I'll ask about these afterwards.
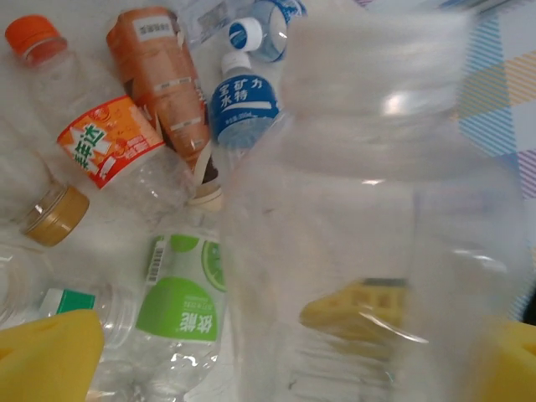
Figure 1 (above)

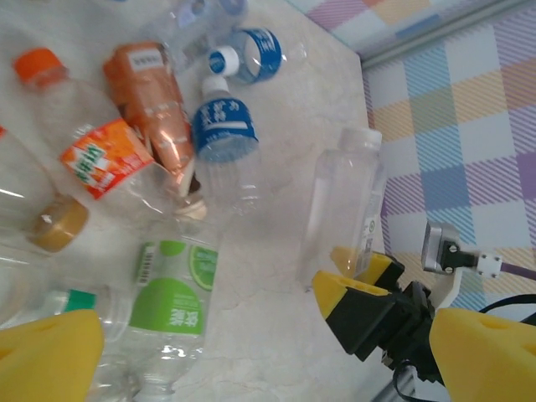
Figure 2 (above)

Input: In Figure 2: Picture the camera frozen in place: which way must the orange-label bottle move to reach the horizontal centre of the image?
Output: right
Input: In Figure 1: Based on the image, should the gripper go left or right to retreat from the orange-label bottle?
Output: right
